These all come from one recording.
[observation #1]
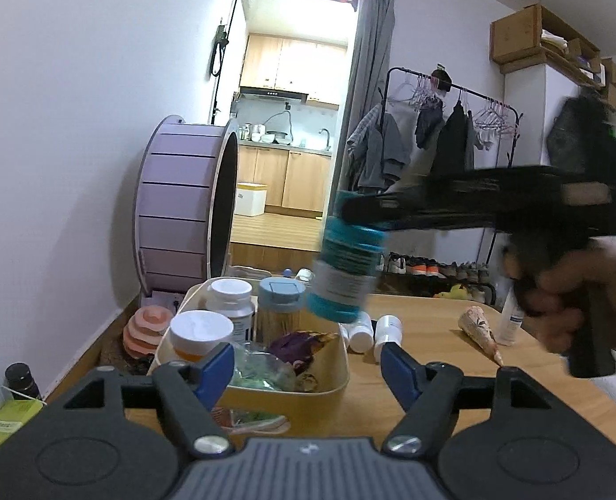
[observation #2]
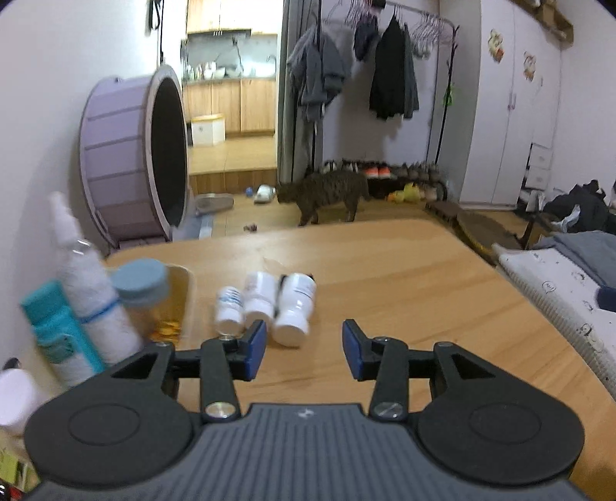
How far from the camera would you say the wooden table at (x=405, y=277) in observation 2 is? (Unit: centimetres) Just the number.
35.3
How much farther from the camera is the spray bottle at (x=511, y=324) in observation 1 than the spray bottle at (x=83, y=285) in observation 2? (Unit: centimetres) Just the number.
27.7
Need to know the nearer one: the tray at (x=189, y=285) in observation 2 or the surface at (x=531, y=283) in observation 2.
tray at (x=189, y=285) in observation 2
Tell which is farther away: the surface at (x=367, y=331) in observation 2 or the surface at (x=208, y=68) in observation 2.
surface at (x=208, y=68) in observation 2
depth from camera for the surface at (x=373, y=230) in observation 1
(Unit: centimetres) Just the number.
21.8
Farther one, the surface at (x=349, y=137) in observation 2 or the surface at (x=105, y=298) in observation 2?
surface at (x=349, y=137) in observation 2
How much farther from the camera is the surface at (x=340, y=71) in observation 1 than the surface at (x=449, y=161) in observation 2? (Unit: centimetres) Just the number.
162.6
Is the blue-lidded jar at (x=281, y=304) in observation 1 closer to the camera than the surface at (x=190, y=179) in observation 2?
yes
